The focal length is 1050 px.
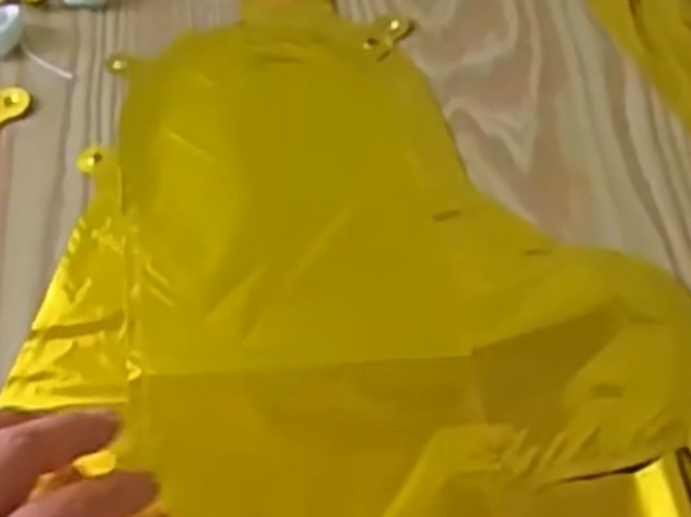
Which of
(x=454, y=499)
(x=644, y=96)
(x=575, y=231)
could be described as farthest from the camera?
(x=644, y=96)

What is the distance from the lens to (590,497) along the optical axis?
35.7cm

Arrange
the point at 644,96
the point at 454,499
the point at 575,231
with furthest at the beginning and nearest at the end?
the point at 644,96 → the point at 575,231 → the point at 454,499

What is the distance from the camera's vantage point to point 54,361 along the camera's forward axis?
0.382 metres

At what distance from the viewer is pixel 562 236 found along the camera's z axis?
425 mm

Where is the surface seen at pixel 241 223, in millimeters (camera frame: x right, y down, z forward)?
(-42, -14, 418)

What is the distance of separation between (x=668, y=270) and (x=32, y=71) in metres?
0.282

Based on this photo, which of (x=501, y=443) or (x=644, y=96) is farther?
(x=644, y=96)

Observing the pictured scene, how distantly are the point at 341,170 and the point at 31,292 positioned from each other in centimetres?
13.5

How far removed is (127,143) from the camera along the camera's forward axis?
44.2 cm

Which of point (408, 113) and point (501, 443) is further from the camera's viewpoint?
point (408, 113)

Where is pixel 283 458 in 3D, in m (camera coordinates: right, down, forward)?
(-0.021, 0.070, 0.361)

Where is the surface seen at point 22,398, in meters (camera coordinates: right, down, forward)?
(-0.119, 0.051, 0.374)

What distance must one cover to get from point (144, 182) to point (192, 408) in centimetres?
10.8

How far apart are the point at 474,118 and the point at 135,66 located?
0.490ft

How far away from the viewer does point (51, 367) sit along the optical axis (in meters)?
0.381

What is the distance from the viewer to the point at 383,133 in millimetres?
449

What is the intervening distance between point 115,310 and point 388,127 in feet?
0.463

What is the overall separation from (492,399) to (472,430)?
0.048 ft

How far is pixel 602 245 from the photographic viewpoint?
0.426 m

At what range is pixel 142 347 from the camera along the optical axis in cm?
38.4

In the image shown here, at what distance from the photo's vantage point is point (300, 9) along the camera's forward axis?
492 millimetres
